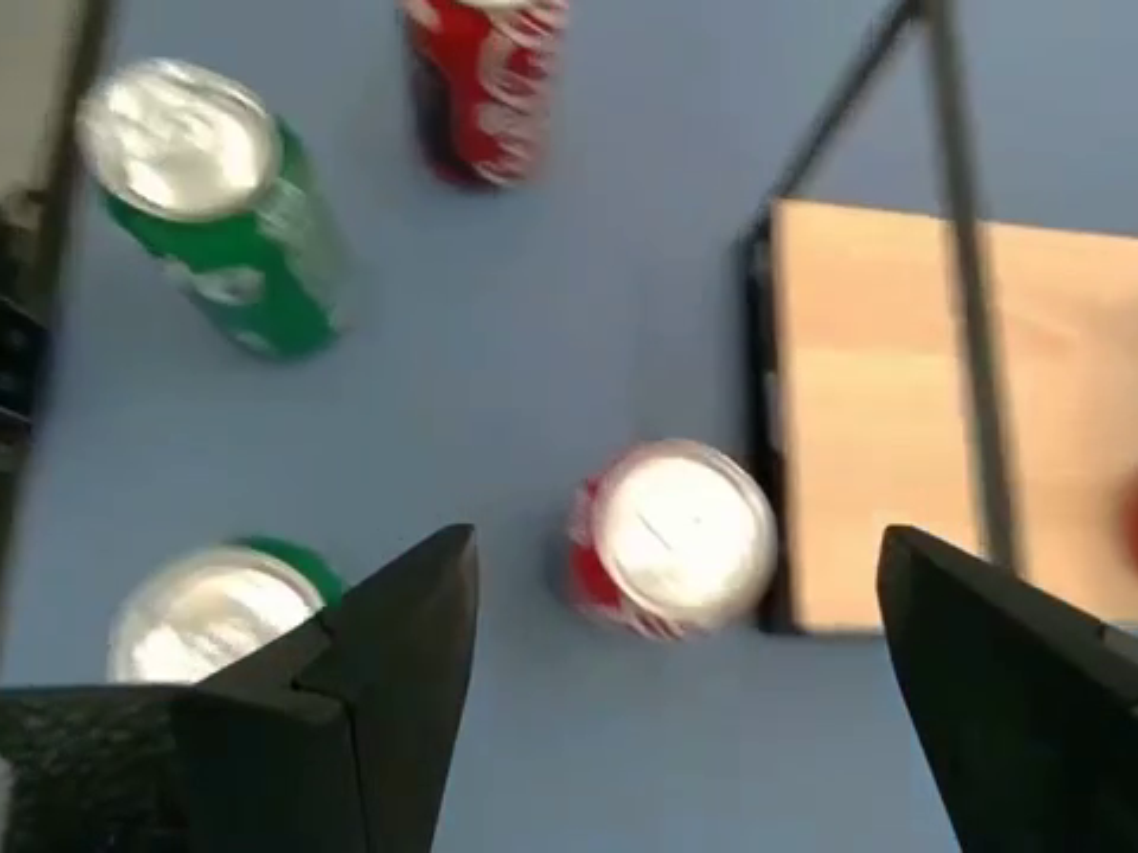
If a hook dragged the green soda can near 193,152 horizontally until it lined up with the picture's centre, would it move left or right?
A: right
B: left
=> A: right
Leave the rightmost of the two items and take the other. Which one gets taken, the green soda can near 193,152 or the red can near 482,43?
A: the green soda can
B: the red can
=> A: the green soda can
